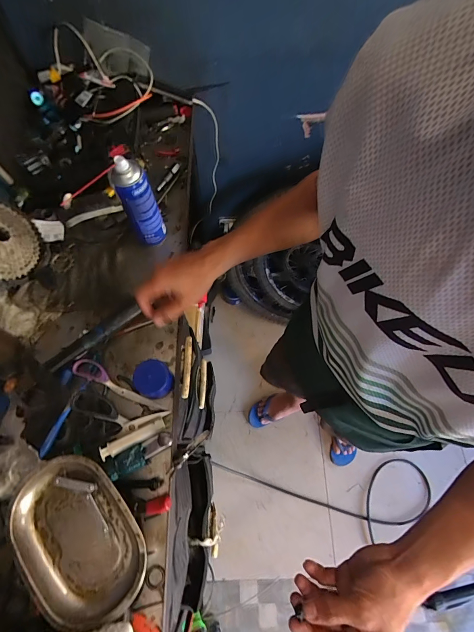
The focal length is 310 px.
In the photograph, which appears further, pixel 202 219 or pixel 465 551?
pixel 202 219

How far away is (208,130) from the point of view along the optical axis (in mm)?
953

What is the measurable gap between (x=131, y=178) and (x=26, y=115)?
458 millimetres

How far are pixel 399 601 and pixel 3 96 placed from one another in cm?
112.2

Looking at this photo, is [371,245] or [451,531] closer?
[371,245]

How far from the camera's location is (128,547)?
45.3cm

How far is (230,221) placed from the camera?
1371 mm

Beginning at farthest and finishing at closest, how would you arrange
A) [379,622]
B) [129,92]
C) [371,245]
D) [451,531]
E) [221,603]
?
[221,603], [129,92], [451,531], [379,622], [371,245]

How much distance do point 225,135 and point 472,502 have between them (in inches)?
42.55

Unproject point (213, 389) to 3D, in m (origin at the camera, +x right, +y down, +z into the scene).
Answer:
(-0.090, 0.286, 1.203)

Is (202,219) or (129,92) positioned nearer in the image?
(129,92)

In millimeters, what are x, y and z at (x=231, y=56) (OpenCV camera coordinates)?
(-15, -660, 784)

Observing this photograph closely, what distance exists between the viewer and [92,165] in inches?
28.70

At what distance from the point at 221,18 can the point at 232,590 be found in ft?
5.632

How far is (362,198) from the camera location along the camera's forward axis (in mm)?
256

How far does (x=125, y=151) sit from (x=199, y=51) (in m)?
0.301

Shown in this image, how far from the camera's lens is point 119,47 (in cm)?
77.8

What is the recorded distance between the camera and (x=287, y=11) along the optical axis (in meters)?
0.744

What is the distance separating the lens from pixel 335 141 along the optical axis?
10.43 inches

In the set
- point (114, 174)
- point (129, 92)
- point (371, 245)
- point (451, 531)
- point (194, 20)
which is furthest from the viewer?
point (129, 92)

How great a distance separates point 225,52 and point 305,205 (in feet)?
1.935

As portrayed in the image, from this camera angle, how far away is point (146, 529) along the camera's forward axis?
0.486m

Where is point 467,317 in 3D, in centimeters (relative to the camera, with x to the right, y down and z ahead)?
(16.7, 0.1, 22.4)
